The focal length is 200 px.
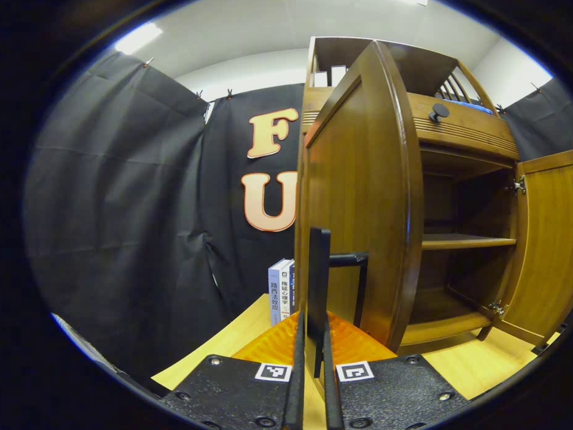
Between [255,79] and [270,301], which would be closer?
[270,301]

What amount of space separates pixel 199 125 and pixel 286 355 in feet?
4.20

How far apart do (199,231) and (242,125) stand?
0.69 metres

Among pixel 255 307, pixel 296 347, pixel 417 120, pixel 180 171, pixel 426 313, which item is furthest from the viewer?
pixel 180 171

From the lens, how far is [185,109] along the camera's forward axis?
0.90 m

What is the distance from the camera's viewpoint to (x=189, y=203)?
92.8 centimetres

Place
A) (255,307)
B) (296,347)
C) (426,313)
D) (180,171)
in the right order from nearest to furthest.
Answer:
1. (296,347)
2. (426,313)
3. (255,307)
4. (180,171)

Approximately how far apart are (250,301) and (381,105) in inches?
46.21

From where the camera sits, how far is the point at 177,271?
0.81 metres

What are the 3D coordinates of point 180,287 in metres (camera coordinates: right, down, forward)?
(-0.525, 0.387, 0.799)

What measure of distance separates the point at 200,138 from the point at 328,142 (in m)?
1.04

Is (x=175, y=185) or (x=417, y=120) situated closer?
(x=417, y=120)

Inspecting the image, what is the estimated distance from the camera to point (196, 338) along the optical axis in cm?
76.0

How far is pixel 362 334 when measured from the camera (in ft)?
0.29

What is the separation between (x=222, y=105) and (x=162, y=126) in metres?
0.45

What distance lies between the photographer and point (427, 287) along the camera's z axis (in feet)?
1.91

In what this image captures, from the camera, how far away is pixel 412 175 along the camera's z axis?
0.321 ft

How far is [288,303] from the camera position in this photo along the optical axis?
54.4 centimetres

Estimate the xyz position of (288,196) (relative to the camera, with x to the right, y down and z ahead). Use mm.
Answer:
(7, -93, 886)

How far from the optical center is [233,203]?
995 mm

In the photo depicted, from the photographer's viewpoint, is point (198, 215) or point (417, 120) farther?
point (198, 215)

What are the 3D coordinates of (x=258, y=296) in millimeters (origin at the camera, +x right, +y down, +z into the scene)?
(-172, 516, 1017)

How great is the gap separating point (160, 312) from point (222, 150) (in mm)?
992
